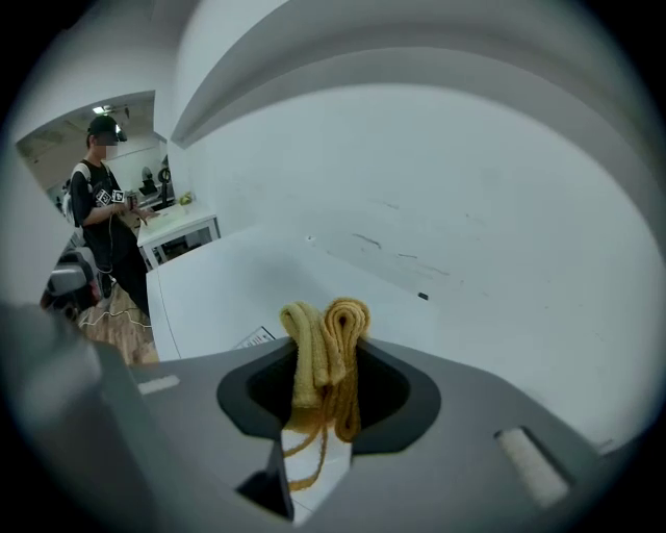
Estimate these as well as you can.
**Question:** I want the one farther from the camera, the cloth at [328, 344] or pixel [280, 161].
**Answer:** pixel [280, 161]

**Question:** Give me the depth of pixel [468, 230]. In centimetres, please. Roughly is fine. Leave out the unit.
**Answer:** 24

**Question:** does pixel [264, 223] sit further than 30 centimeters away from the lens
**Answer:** Yes.

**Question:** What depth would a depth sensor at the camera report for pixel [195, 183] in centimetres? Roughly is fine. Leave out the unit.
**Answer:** 117

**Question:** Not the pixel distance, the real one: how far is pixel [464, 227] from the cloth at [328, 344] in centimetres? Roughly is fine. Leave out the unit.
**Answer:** 32

